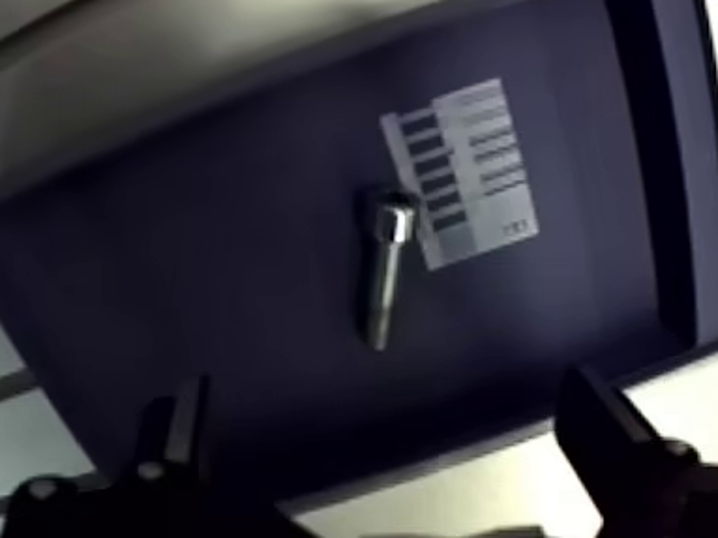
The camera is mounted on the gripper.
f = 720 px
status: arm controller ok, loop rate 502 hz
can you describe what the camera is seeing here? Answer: a dark blue-purple bin holds a shiny metal bolt-like piece and a pale label-like sheet with rows of dark bars. dark gripper fingers poke in from the bottom corners, and there are light surfaces around the bin. the picture is a bit blurry.
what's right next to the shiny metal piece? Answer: a pale sheet with dark bars on it
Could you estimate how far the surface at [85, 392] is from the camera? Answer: about 21.0 cm
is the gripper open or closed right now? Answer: it's open, with its two fingers spread wide apart.
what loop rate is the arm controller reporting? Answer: 502 hz
